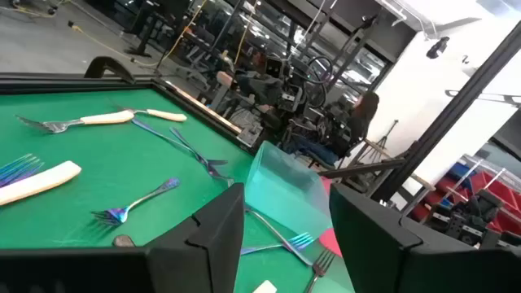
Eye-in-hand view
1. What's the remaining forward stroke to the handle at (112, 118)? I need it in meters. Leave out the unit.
0.350
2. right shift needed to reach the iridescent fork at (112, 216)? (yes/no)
no
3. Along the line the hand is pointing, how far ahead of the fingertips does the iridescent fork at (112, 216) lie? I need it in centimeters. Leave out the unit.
14.5
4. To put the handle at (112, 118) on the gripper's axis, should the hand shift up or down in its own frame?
down
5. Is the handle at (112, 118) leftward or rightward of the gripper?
left
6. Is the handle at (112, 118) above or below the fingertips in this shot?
above
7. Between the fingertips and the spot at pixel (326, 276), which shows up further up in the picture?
the fingertips
